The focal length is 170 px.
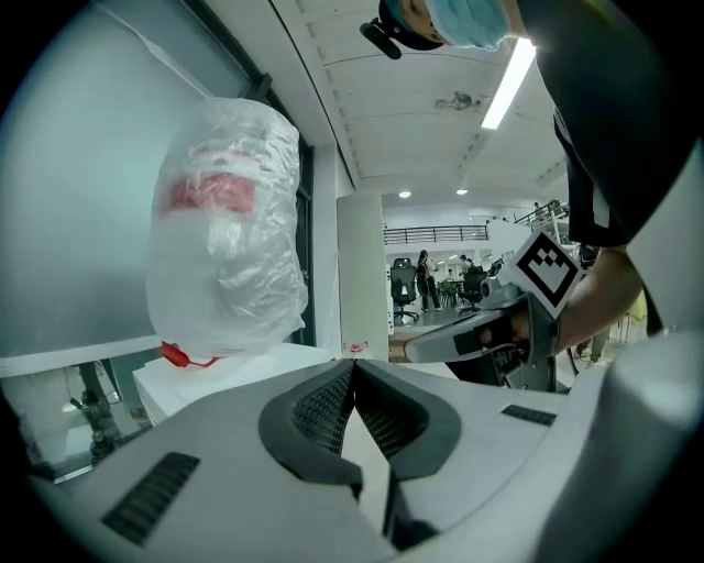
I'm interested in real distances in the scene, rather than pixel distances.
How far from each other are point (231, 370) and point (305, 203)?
1.738m

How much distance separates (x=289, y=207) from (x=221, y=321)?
218 millimetres

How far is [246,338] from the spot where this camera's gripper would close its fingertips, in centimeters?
17.7

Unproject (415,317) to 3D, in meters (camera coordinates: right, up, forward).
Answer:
(1.365, -0.803, 3.405)

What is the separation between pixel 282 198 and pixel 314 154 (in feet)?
6.878

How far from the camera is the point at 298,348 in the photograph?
354 millimetres

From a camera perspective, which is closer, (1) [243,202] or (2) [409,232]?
(1) [243,202]

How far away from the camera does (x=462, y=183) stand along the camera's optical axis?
2744mm

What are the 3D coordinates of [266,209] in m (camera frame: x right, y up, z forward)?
(-0.128, 0.106, 0.223)

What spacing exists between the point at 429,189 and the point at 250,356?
3.690 m

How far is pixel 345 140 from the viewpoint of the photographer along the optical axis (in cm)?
192.1

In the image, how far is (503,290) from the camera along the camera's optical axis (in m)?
0.128

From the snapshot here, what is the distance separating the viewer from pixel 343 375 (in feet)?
0.294

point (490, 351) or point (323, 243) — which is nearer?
point (490, 351)

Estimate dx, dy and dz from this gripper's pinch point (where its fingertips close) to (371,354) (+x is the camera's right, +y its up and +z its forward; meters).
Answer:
(0.167, -0.620, 1.308)

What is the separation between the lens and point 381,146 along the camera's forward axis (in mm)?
2138

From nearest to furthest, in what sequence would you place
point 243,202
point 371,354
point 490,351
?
point 490,351 → point 243,202 → point 371,354

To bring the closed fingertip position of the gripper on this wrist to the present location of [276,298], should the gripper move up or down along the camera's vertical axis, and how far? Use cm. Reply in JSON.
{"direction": "up", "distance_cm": 2.7}

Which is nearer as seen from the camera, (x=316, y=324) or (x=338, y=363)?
(x=338, y=363)

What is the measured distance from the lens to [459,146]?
6.386ft

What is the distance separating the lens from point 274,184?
240mm

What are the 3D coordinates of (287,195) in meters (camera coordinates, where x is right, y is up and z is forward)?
(-0.115, 0.153, 0.269)

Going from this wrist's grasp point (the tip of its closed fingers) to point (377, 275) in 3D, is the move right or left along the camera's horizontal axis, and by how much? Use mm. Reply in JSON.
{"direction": "right", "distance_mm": 230}

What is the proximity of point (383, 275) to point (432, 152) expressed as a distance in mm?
2402

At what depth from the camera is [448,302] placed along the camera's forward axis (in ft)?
14.006

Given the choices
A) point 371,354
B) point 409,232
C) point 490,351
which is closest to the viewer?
point 490,351

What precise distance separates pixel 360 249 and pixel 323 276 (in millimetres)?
438
